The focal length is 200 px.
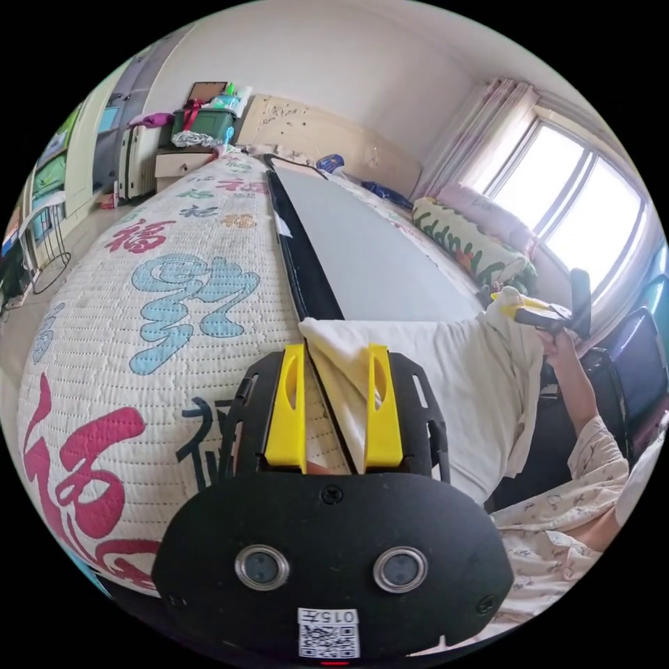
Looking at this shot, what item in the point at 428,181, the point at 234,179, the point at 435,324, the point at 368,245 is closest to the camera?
the point at 435,324

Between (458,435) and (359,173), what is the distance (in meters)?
2.563

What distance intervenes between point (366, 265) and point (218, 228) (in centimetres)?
28.3

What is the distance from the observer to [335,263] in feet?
1.003

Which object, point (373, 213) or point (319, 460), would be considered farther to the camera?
point (373, 213)

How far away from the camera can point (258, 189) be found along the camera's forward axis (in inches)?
19.66

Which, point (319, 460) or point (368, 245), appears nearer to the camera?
point (319, 460)

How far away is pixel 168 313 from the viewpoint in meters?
0.156

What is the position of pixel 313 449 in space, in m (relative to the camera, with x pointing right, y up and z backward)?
(-0.020, -0.089, -0.143)

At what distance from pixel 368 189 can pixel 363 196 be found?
0.749m

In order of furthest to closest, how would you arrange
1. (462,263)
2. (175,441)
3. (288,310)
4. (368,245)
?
(462,263) → (368,245) → (288,310) → (175,441)

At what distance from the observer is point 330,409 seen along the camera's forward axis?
0.169 metres

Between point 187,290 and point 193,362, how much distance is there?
0.097 meters

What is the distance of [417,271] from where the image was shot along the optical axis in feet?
1.520

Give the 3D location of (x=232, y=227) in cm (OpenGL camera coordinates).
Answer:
(-19.4, 20.4, -29.2)

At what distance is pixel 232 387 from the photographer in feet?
0.488

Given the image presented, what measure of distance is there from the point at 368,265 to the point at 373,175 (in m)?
2.345

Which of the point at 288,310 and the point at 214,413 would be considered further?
the point at 288,310

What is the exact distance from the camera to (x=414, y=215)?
4.344ft

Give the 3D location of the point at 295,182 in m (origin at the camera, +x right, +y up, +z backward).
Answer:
(-0.185, 0.679, -0.676)

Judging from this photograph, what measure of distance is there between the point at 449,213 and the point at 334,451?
1.617 meters

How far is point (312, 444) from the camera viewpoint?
0.145 meters

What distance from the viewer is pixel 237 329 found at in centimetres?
18.7
